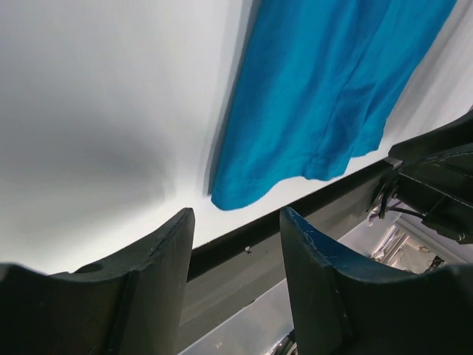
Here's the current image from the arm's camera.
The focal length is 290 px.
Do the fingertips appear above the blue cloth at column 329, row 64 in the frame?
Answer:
no
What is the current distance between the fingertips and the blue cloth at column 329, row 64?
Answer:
100 mm
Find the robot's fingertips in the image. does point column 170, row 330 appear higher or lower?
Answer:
lower
